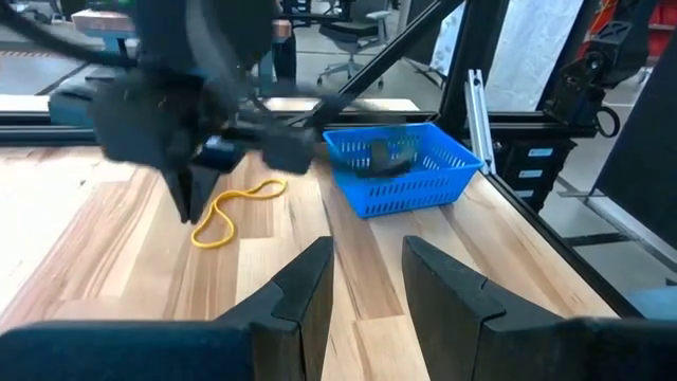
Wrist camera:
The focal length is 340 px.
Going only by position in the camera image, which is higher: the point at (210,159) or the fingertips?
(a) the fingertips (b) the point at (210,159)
b

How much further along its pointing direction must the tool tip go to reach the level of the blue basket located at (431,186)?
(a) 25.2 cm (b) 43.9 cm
a

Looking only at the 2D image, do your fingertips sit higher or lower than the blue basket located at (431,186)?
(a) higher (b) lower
b

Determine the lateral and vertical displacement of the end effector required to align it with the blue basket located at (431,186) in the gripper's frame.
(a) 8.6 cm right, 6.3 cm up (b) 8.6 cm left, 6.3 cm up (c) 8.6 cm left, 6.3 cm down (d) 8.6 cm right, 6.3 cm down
d

